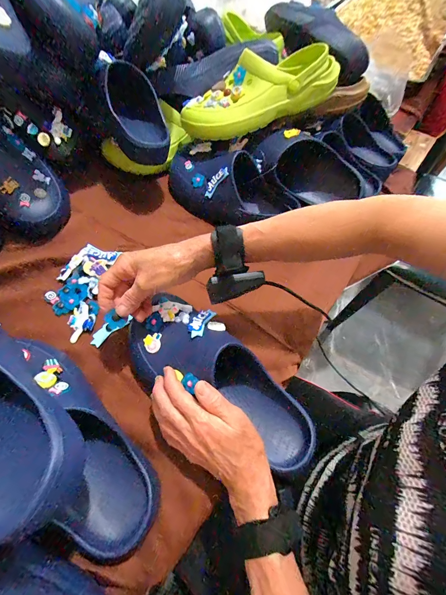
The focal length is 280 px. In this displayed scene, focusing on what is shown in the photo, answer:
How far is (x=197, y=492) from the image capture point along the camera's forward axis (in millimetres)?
341

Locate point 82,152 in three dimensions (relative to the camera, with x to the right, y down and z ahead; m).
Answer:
(-0.266, -0.274, 0.527)

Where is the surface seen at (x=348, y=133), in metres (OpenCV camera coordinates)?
(0.275, -0.359, 0.610)

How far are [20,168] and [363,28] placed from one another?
104.2 cm

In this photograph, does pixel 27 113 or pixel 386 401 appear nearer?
pixel 27 113

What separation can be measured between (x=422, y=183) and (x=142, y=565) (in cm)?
117.6

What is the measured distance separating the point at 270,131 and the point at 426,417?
0.506 meters

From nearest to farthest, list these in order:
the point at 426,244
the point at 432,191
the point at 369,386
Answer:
1. the point at 426,244
2. the point at 432,191
3. the point at 369,386

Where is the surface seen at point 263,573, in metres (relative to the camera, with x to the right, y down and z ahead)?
(0.036, 0.240, 0.241)

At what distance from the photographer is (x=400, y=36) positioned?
813 mm

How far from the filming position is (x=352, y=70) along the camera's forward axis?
0.622 meters

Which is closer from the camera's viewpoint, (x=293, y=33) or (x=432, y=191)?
(x=293, y=33)

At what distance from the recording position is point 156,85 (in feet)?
1.900

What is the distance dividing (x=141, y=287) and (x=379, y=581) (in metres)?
0.311

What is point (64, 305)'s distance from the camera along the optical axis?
17.08 inches

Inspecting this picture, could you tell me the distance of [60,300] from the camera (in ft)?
1.449

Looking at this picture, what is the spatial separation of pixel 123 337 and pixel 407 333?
1.189 meters

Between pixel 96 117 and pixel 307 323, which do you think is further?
pixel 96 117

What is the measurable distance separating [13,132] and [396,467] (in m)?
0.681

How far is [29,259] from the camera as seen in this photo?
47.6cm

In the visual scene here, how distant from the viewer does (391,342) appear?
1114mm

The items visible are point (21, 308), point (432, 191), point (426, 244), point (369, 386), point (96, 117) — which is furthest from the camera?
point (369, 386)

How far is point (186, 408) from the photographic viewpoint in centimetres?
30.1
